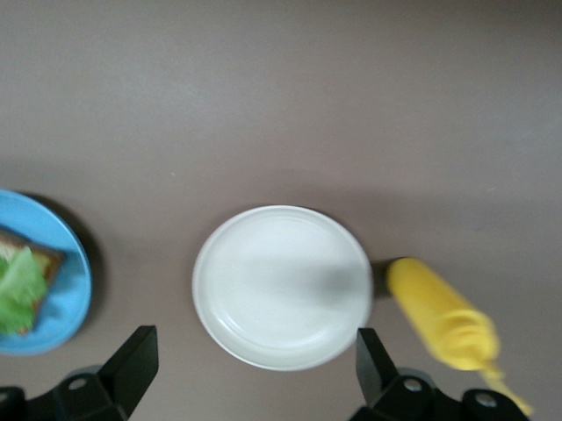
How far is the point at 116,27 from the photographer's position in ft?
1.16

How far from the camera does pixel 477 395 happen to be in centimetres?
9.8

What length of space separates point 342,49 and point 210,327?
1.107 ft

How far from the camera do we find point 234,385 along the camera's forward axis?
431mm

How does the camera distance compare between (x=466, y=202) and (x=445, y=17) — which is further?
(x=466, y=202)

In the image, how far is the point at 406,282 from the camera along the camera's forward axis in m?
0.35

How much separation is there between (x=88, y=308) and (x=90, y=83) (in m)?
0.27

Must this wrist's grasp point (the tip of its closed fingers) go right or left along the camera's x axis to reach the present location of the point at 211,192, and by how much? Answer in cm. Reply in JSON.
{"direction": "left", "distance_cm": 7.0}

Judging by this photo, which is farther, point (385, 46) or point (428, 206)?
point (428, 206)

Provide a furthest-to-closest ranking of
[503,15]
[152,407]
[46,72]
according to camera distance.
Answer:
[152,407] > [46,72] > [503,15]

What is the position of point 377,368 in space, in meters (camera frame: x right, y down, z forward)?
(0.032, 0.054, 0.116)

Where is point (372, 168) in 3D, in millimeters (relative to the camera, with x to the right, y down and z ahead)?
(98, -47, 373)

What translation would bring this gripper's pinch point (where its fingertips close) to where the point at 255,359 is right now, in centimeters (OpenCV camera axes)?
(-2.1, 11.4, 23.4)

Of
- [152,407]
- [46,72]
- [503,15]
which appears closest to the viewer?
[503,15]

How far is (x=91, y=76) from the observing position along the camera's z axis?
1.190ft

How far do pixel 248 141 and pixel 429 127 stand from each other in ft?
0.64

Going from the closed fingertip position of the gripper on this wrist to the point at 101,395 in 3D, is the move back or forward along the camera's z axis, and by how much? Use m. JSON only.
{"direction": "back", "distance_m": 0.062}

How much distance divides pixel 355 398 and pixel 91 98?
0.47 m

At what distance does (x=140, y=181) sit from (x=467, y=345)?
1.160 ft

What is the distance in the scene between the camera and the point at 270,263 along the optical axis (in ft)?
1.27

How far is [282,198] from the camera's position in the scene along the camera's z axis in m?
0.38

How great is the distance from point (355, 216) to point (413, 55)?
7.02 inches

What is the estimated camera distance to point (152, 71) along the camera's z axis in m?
0.36

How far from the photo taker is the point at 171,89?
36.3cm

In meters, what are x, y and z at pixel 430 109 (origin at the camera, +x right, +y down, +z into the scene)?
(0.157, -0.109, 0.359)

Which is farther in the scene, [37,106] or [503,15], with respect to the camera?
[37,106]

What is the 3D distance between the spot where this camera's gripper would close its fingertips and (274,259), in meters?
0.22
